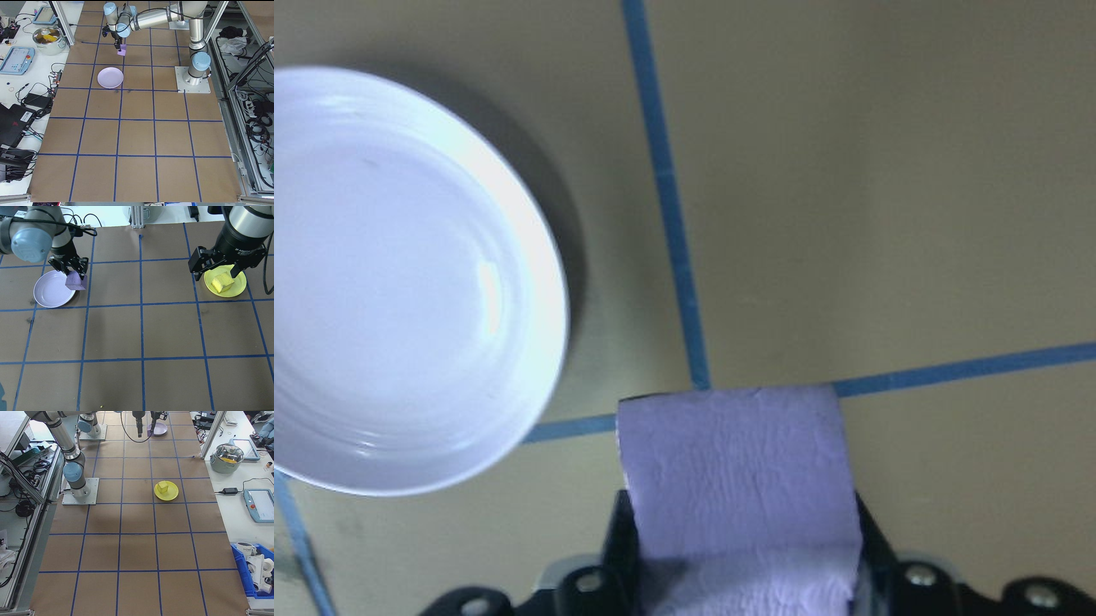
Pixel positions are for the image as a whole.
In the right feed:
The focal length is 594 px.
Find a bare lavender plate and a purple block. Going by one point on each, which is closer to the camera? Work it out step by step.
Bare lavender plate: at (389, 282), depth ≈ 29.3 cm
Purple block: at (738, 474), depth ≈ 13.5 cm
Comparison: 13.5 < 29.3
Answer: purple block
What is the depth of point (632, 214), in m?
0.287
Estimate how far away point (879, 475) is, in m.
0.326
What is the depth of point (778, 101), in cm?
27.4
